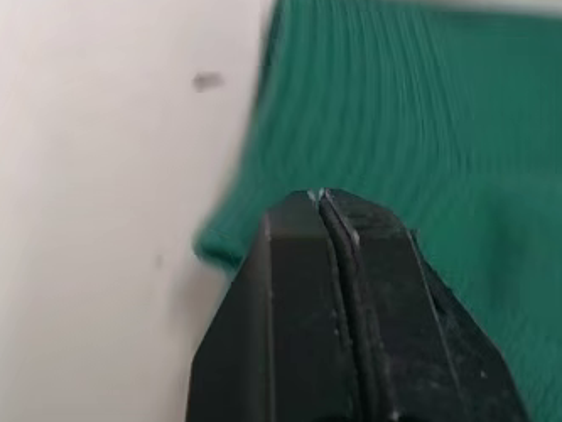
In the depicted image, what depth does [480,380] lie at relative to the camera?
0.209 feet

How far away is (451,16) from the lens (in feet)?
0.540

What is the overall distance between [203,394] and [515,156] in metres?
0.099

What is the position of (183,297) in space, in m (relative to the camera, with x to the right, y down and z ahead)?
(-0.021, 0.018, 0.143)

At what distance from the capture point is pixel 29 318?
5.53 inches

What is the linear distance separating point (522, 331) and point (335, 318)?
0.061 meters

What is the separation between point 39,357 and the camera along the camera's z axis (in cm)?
13.7

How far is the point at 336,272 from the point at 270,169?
0.203 ft

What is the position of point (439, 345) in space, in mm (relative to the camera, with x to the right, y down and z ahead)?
(15, 13, 65)

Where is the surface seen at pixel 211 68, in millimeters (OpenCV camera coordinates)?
(-18, -37, 171)

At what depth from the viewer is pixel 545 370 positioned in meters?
0.111

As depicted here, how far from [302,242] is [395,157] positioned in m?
0.067

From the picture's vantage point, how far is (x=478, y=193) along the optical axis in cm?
13.5

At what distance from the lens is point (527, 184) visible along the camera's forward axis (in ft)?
0.450

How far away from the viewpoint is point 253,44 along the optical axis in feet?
0.578

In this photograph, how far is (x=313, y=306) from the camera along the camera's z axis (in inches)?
2.65

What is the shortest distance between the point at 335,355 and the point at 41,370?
9.2 centimetres

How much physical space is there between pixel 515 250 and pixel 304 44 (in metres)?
0.064
